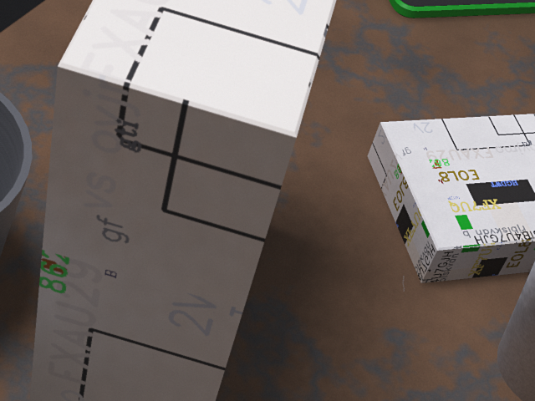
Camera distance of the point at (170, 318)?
about 33.4 centimeters
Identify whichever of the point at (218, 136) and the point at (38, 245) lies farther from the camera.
the point at (38, 245)
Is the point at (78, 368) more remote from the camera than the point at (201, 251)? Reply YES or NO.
YES
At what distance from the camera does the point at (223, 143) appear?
about 27.9 centimeters
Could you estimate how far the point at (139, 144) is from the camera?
about 28.6 centimeters
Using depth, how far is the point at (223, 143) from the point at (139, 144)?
about 2.2 centimeters
